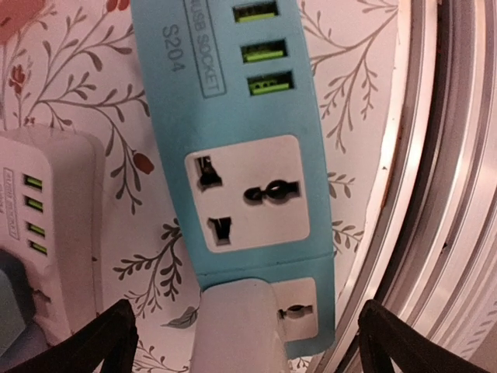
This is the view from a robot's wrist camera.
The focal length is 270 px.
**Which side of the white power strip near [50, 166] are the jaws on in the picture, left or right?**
Right.

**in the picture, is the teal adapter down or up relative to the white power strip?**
Up.

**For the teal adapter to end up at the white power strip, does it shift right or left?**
Left.

